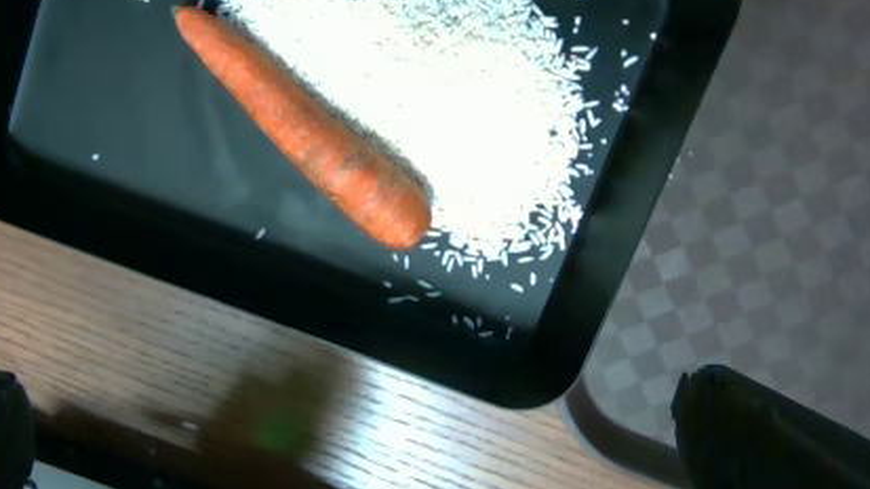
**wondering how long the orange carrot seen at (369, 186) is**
I'd say 13 cm.

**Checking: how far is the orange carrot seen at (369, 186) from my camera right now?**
The depth is 27 cm.

